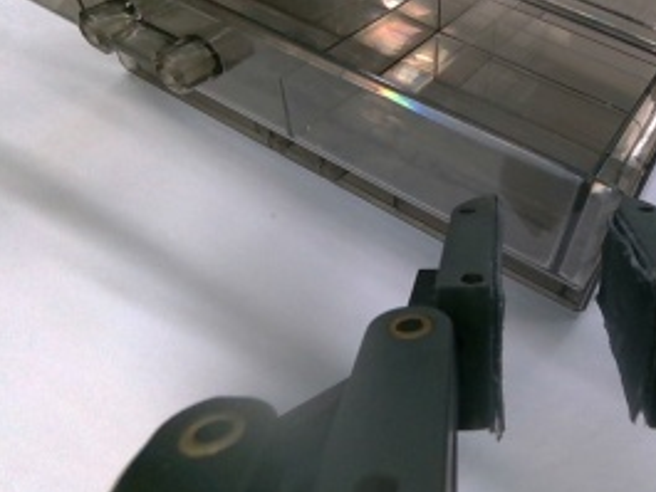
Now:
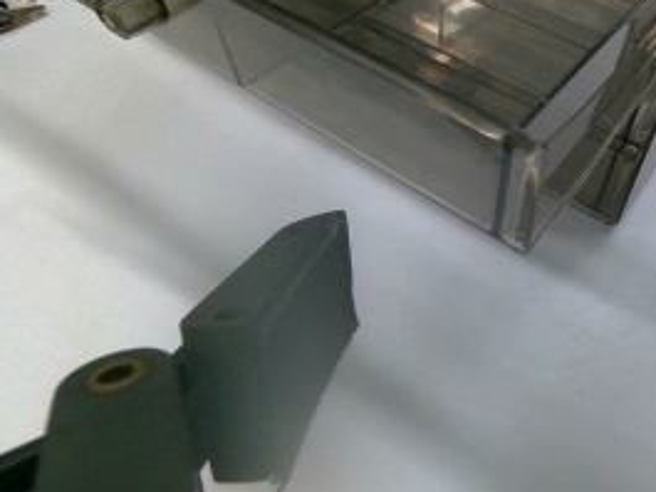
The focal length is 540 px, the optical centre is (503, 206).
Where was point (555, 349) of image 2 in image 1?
[527, 457]
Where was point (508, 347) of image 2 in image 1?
[478, 458]
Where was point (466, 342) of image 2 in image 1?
hidden
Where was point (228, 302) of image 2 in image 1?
on the gripper
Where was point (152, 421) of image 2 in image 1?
on the gripper
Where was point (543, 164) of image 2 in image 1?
moved
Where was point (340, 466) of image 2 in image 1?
out of view
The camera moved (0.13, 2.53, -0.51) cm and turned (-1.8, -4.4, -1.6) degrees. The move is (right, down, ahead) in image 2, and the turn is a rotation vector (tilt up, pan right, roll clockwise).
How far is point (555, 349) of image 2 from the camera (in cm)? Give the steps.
Match in image 1: (527, 457)
Lens distortion: small
Without the rotation = (527, 457) rotated by (1.8, 4.4, 1.6) degrees = (561, 439)
Shift in y = 439 − 349 = 90 px
Pixels from centre = 439 − 206 = 233 px
Depth = (focal length × move down − pixels from centre × move ahead) / shift = (540 × 2.53 − 233 × (-0.51)) / 90 = (1366.2 − (-118.83)) / 90 = 1485.03 / 90 = 16.5 cm
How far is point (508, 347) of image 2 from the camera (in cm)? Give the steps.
Match in image 1: (478, 458)
Lens distortion: small
Without the rotation = (478, 458) rotated by (1.8, 4.4, 1.6) degrees = (513, 437)
Shift in y = 437 − 347 = 90 px
Pixels from centre = 437 − 206 = 231 px
Depth = (focal length × move down − pixels from centre × move ahead) / shift = (540 × 2.53 − 231 × (-0.51)) / 90 = (1366.2 − (-117.81)) / 90 = 1484.01 / 90 = 16.5 cm
